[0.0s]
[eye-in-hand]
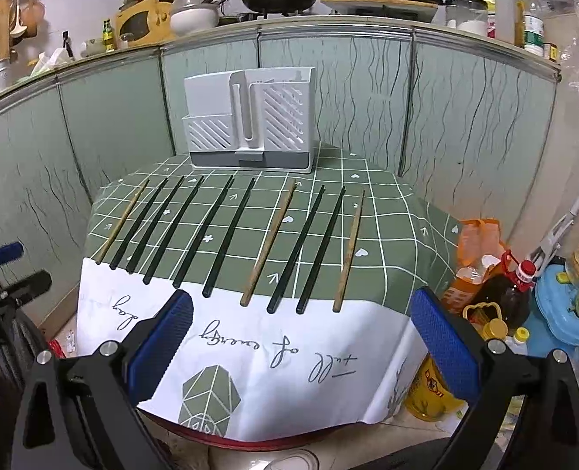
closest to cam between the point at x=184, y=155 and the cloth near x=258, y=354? cloth near x=258, y=354
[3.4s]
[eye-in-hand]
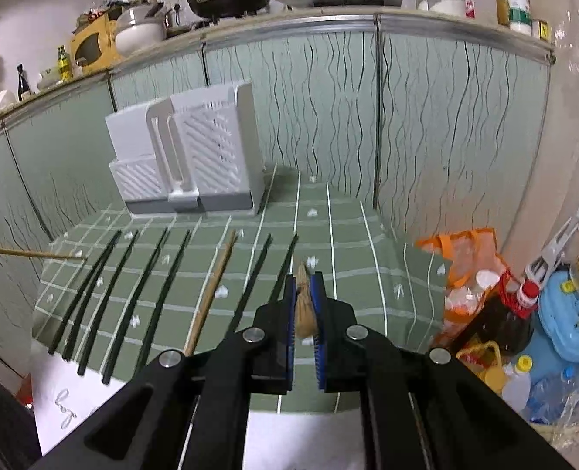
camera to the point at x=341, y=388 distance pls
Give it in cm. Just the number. 7.0
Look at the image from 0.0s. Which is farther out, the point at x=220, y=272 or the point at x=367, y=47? point at x=367, y=47
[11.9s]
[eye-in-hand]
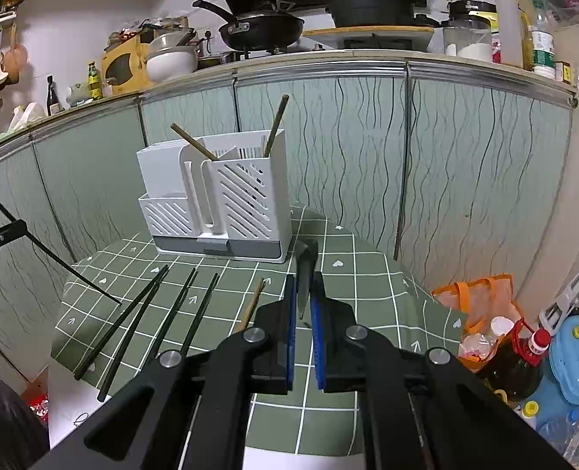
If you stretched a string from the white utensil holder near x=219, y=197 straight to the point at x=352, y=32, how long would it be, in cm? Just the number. 64.6
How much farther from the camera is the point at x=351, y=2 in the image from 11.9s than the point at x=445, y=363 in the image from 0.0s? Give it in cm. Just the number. 49.5
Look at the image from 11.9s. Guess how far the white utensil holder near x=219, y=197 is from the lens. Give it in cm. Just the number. 36.0
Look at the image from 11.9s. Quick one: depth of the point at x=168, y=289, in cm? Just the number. 36.7
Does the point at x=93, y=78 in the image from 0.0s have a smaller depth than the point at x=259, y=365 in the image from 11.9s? no
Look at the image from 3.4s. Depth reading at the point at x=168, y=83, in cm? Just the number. 64.9
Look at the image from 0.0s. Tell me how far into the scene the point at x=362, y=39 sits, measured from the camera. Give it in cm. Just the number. 54.5
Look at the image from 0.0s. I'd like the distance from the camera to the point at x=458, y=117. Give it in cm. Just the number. 55.1
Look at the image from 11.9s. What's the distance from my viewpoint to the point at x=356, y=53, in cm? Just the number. 47.9
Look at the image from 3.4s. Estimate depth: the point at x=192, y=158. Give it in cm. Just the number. 33.7
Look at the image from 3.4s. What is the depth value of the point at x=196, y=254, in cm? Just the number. 33.3
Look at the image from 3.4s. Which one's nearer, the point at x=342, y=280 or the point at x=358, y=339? point at x=358, y=339
